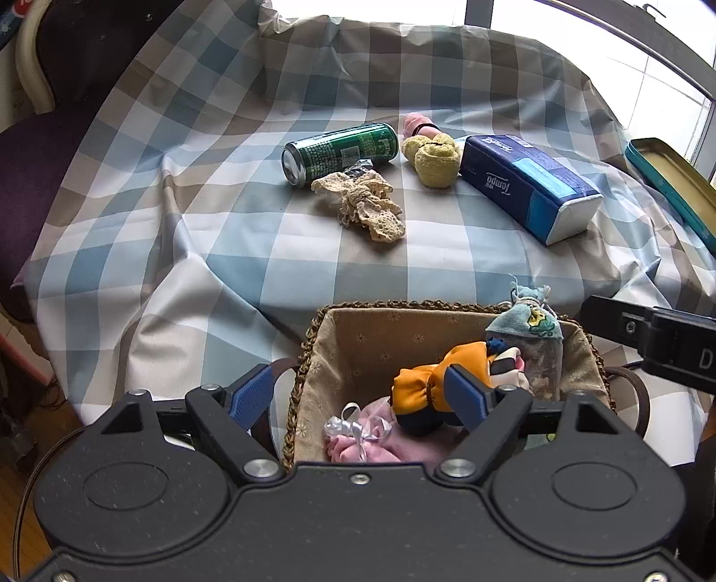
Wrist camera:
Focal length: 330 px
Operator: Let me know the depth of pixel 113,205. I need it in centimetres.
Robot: 36.6 centimeters
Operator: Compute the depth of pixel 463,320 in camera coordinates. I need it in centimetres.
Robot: 25.8 centimeters
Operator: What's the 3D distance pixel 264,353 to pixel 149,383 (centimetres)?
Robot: 10.7 centimeters
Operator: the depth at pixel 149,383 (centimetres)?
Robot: 18.8 centimeters
